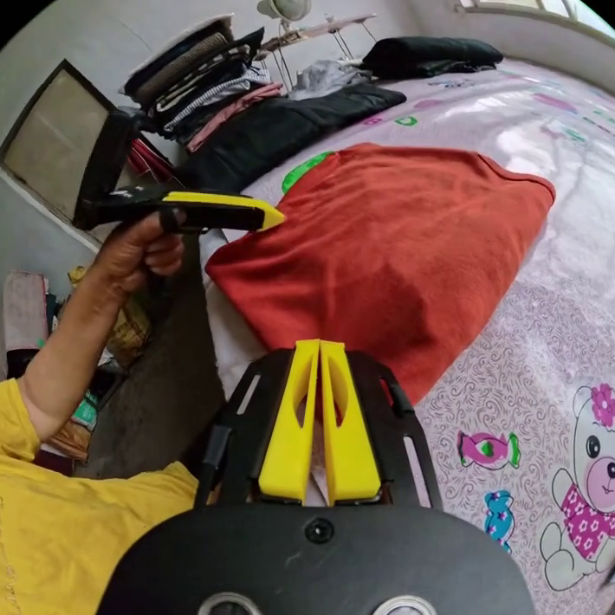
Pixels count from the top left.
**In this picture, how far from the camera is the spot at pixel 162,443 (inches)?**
That's 49.7 inches.

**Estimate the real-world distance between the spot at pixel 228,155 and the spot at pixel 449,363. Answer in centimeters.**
They're about 58.1 centimeters apart.

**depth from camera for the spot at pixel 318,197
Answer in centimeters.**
Its depth is about 27.9 centimeters.

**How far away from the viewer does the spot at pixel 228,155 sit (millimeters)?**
The spot at pixel 228,155 sits about 485 millimeters away.

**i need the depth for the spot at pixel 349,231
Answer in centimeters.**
The depth is 22.3 centimeters.

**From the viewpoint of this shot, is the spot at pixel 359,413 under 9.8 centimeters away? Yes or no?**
yes

